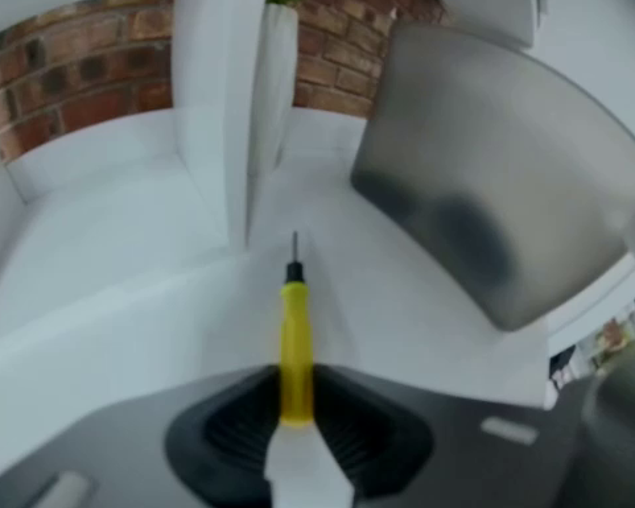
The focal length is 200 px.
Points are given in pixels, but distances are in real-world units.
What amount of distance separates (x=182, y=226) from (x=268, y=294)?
0.10m

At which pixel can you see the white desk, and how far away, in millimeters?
[132,275], 109 millimeters

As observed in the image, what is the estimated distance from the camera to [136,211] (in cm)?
14.7

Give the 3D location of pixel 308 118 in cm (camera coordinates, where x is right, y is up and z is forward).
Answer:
(-1.3, 26.7, 35.3)

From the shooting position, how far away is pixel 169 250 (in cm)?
13.3

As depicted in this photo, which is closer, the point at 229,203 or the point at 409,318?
the point at 229,203

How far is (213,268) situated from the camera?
141mm

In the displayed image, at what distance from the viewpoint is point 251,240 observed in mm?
176

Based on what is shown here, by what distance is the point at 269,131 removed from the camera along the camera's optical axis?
0.22 metres

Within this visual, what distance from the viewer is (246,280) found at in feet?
0.48

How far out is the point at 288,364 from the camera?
99 millimetres

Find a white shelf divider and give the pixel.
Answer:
[217,89]

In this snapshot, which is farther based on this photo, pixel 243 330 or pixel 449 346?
pixel 449 346

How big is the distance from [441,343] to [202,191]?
0.26m

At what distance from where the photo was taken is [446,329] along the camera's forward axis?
0.17m

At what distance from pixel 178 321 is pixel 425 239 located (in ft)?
0.89

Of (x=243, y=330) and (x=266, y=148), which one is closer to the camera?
(x=243, y=330)

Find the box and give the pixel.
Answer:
(490, 181)

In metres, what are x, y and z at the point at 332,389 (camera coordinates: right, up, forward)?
(0.008, -0.062, 0.079)

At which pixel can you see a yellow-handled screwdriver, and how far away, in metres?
[296,339], 0.107 metres

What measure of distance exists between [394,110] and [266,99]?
0.490ft
